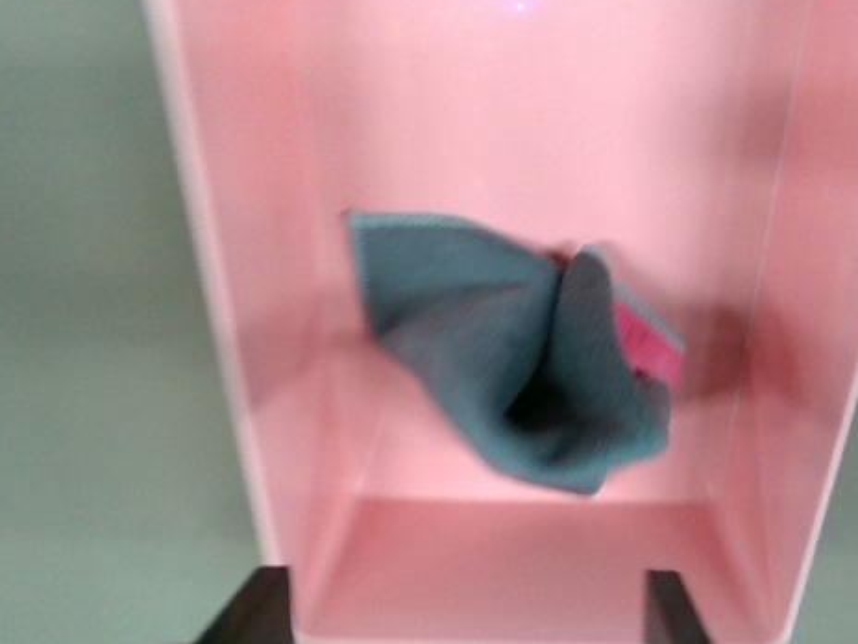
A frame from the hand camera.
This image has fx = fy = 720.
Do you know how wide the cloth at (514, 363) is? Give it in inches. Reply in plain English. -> For the cloth at (514, 363), the width is 4.4 inches.
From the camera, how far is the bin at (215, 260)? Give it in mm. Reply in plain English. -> Measured from the camera, the bin at (215, 260) is 255 millimetres away.
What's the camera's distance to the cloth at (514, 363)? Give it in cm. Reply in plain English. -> From the lens, the cloth at (514, 363) is about 32.0 centimetres away.
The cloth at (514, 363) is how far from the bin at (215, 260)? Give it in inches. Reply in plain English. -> Straight-line distance, the bin at (215, 260) to the cloth at (514, 363): 5.1 inches.
